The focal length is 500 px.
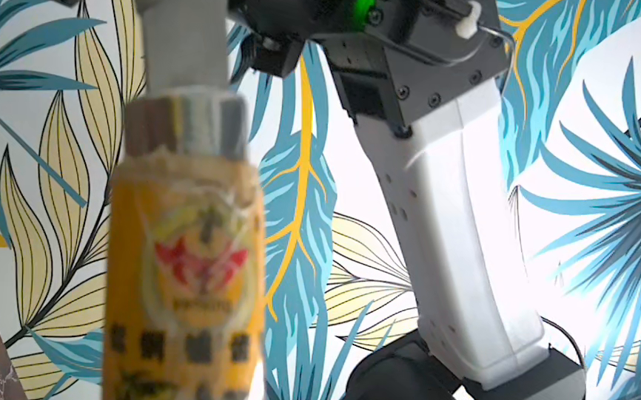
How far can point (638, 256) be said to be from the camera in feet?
2.883

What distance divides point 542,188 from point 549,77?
0.139 meters

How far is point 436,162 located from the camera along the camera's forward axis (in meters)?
0.290

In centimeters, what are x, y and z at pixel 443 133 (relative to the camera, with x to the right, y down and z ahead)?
(5.7, -3.1, 28.5)

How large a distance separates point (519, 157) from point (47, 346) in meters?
0.682

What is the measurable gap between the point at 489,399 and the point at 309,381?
0.415 m

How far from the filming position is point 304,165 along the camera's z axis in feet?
2.216

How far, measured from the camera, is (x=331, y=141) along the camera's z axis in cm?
68.5

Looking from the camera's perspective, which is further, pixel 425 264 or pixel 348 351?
pixel 348 351

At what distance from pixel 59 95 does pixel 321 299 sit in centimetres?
42.9

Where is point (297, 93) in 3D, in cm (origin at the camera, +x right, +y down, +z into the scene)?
(-3.6, -12.5, 65.9)

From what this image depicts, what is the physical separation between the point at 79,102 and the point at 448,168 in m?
0.453

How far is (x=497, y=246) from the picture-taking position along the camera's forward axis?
324 mm

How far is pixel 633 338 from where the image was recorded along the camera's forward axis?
908mm

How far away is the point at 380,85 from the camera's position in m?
0.272

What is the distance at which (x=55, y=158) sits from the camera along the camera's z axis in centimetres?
55.8

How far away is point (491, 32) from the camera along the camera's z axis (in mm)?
264

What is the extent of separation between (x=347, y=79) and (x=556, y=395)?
22.6 centimetres

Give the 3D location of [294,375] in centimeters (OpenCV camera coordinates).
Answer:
(-4.2, 23.6, 71.7)
